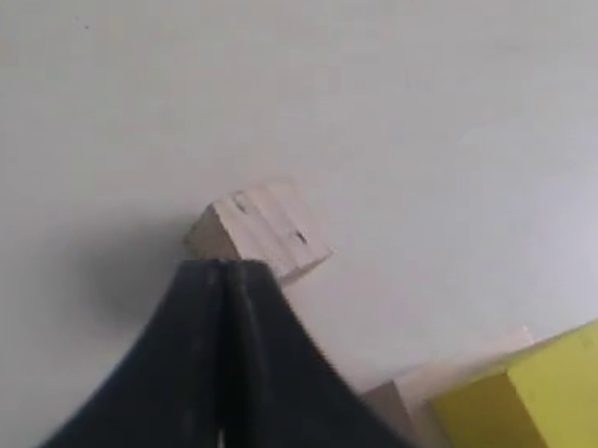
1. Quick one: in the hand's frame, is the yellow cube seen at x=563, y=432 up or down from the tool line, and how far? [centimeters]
down 14.5 cm
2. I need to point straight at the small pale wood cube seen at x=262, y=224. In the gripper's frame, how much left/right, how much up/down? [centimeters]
right 1.9 cm / down 12.6 cm
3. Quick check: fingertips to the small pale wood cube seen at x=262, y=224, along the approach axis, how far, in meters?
0.258 m
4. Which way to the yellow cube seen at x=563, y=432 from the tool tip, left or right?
right
